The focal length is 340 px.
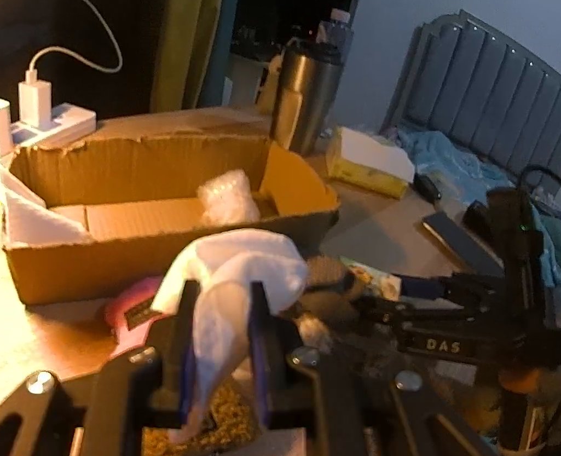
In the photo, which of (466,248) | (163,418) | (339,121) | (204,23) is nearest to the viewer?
(163,418)

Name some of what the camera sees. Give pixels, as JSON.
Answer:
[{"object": "open cardboard box", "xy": [163, 260]}, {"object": "white cloth", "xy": [239, 270]}]

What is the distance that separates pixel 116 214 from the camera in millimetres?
283

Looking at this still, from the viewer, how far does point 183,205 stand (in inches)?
12.81

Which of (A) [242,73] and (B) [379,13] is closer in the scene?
(A) [242,73]

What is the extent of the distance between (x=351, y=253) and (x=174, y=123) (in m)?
0.333

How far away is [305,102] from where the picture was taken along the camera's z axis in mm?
443

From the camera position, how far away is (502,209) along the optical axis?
0.167 meters

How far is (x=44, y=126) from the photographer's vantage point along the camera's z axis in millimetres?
328

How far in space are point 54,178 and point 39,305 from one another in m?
0.119

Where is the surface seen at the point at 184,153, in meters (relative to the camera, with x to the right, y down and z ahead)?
(-0.091, -0.072, 0.307)

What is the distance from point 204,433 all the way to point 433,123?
222.7 centimetres

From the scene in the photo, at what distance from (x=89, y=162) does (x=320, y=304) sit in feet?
0.744

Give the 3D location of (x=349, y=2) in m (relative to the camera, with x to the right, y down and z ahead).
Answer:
(0.420, -1.170, 1.464)

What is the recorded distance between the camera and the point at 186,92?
98.4 cm

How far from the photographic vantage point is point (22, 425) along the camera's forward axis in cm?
4.5

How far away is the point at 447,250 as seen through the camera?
1.331 feet

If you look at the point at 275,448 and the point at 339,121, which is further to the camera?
the point at 339,121
